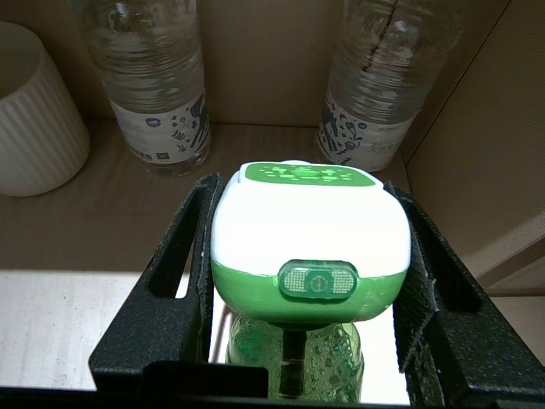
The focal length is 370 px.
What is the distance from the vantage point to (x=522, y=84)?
0.20m

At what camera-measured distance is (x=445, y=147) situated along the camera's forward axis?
0.27m

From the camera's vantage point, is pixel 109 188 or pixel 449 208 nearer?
pixel 449 208

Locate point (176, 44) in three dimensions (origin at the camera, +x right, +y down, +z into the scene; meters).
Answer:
(-0.060, -0.100, 0.227)

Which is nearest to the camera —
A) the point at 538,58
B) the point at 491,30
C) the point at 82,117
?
the point at 538,58

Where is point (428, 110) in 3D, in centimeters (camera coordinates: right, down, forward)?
(12.8, -7.7, 30.0)

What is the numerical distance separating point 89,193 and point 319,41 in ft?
0.76

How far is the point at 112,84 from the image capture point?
0.777ft

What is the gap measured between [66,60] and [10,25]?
43 mm

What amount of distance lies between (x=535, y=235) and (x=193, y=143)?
9.36 inches

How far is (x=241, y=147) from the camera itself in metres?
0.35

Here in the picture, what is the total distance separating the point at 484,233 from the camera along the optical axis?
222mm

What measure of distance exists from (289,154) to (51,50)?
0.694ft

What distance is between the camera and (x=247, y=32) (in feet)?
0.89

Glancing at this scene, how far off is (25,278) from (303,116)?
27.2 cm

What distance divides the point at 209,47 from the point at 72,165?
0.15 meters

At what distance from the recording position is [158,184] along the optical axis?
32.6 cm

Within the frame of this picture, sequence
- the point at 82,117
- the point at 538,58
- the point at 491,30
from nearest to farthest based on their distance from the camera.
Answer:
the point at 538,58 < the point at 491,30 < the point at 82,117

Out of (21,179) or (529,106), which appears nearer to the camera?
(529,106)

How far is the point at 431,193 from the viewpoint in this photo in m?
0.29

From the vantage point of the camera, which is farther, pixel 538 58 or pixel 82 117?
pixel 82 117

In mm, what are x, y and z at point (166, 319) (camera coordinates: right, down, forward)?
(-22, 24, 75)

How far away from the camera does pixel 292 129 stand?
14.15 inches
